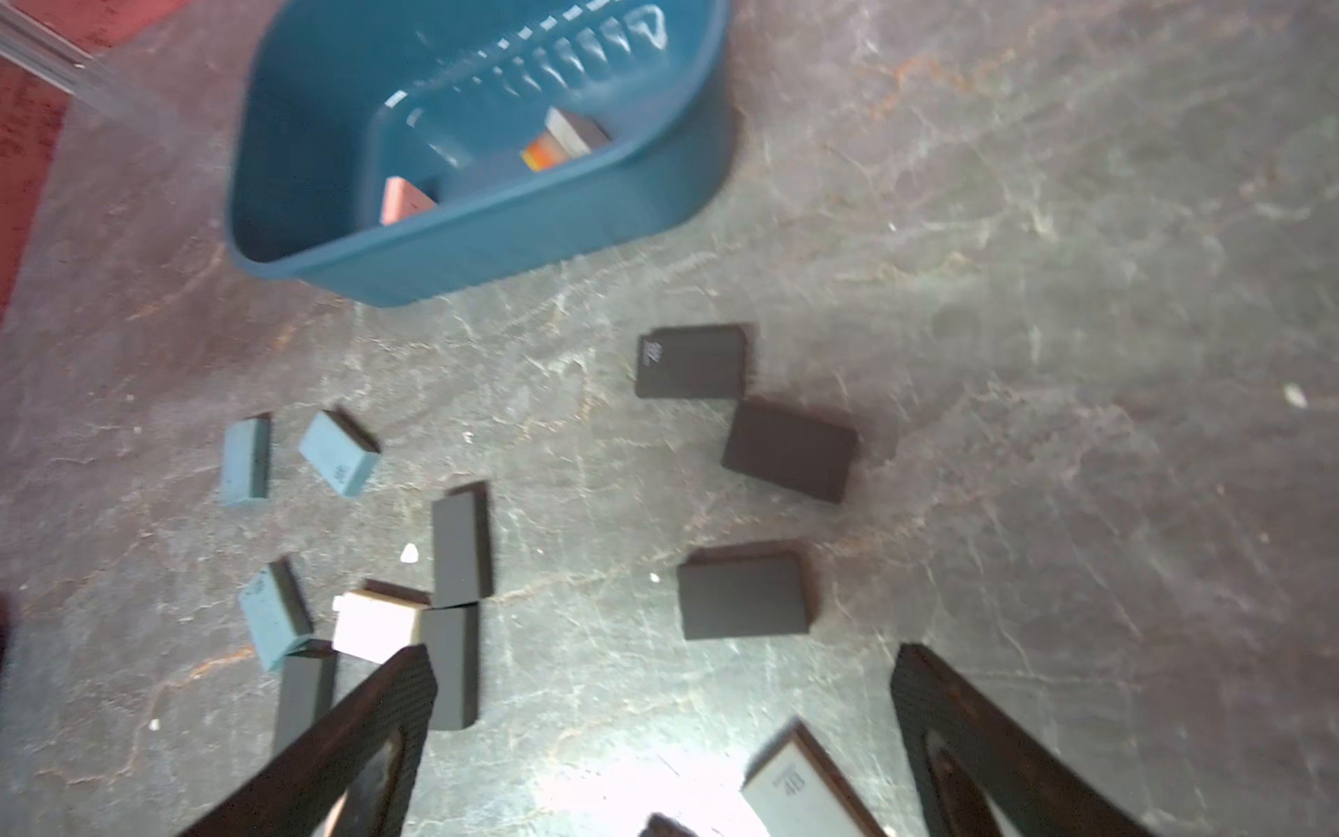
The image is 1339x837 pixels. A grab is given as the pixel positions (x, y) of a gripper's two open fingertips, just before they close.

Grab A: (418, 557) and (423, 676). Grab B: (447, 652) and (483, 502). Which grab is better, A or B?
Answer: A

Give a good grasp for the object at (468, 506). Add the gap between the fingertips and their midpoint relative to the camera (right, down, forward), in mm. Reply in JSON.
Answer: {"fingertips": [[420, 570], [421, 663]], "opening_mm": 38, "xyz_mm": [-111, 88, 216]}

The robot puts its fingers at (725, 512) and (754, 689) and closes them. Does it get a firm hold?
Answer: Yes

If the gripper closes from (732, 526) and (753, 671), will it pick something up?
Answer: Yes

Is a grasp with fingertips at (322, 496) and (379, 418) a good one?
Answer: Yes

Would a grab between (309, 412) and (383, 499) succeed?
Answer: Yes

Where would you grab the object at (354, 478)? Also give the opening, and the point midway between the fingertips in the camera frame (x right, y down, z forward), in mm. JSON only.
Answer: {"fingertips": [[321, 492], [368, 412]], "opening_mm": 47, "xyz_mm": [-171, 21, 253]}

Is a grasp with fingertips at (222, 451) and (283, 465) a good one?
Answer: Yes

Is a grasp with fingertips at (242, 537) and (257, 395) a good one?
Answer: Yes

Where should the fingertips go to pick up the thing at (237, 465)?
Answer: [[237, 543], [266, 388]]

